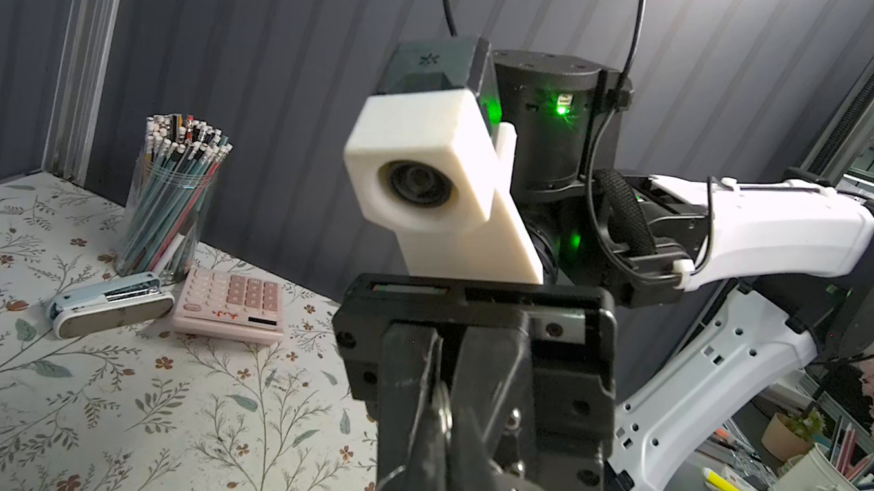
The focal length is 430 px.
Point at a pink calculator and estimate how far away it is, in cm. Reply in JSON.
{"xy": [230, 303], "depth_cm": 53.4}
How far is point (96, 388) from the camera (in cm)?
40.3
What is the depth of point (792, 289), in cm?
36.8
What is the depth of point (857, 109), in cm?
58.9
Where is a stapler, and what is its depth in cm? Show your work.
Position in the image: (109, 312)
Edges: (104, 280), (115, 326)
Apparent size = sqrt((115 - 104)^2 + (326 - 280)^2) = 47 px
Actual size: about 5.0 cm
Depth = focal length * actual size / apparent size = 430 * 5.0 / 47 = 45.7 cm
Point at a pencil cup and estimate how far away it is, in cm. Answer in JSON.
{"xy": [174, 207], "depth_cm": 51.0}
